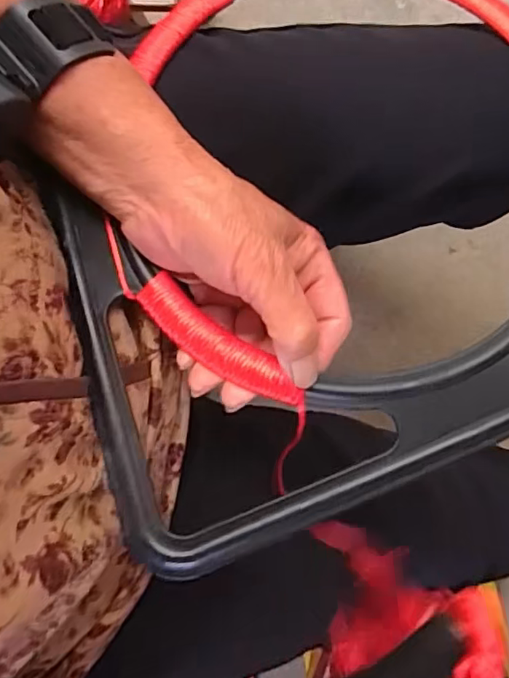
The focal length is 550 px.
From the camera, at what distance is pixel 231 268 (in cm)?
24.2

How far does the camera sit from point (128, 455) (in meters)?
0.274

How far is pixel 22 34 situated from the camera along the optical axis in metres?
0.234

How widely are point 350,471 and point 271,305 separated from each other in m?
0.086

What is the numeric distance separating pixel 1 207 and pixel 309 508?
181 mm

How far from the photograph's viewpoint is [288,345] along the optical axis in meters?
0.248

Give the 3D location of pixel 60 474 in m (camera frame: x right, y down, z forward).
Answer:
(-0.076, 0.051, 0.258)

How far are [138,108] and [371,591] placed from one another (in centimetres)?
31.1

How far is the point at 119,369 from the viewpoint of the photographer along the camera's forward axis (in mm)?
288

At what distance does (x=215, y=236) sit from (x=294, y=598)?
0.826ft

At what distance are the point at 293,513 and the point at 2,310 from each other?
14.9 centimetres

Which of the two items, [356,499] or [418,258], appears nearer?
[356,499]

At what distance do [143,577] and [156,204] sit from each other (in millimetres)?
215

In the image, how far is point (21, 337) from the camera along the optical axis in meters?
0.229

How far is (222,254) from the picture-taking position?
241 mm

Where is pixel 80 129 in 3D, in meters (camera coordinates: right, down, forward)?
(-0.078, -0.097, 0.248)

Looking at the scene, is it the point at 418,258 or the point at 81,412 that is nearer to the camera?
the point at 81,412

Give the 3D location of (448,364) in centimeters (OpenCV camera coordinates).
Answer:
(9.7, 1.1, 27.0)

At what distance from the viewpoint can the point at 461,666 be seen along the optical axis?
28.9cm

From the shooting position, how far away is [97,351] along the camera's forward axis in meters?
0.286
